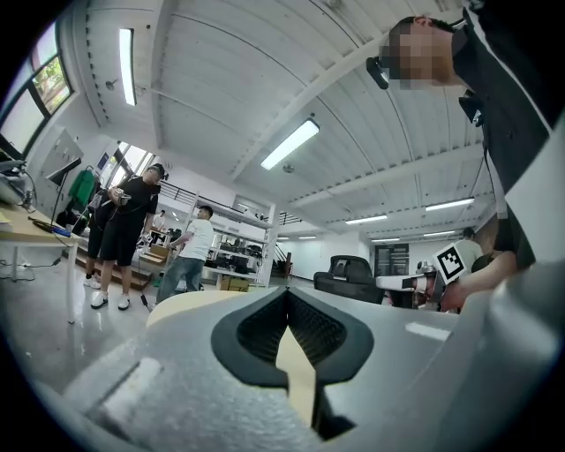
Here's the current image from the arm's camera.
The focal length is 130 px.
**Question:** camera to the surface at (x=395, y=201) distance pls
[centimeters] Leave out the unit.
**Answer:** 284.1

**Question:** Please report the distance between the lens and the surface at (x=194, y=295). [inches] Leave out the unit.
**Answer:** 22.1

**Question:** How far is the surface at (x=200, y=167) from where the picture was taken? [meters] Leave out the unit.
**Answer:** 2.732

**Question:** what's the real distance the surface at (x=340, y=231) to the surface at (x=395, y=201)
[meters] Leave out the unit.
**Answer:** 2.556

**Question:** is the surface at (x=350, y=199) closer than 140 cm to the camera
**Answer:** No

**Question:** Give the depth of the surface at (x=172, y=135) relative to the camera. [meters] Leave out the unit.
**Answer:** 1.967

